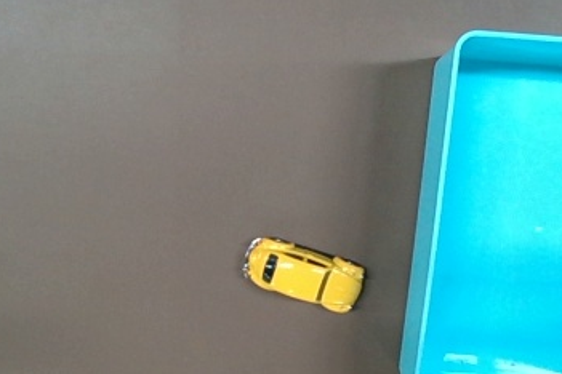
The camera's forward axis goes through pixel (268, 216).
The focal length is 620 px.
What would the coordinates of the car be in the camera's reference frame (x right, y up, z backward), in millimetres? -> (33, -55, -548)
